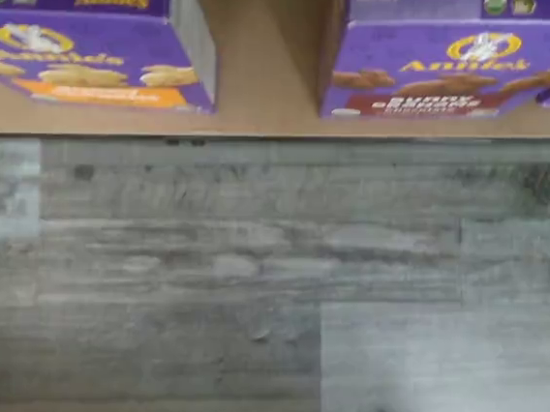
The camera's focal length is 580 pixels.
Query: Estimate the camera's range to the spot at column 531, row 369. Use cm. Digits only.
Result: 51.1
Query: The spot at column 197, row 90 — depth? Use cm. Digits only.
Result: 37.9
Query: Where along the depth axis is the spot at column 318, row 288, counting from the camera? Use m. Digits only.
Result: 0.514
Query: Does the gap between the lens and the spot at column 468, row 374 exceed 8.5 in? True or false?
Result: true
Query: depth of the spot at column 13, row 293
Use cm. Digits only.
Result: 51.6
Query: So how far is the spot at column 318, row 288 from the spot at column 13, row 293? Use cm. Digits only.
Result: 26.6
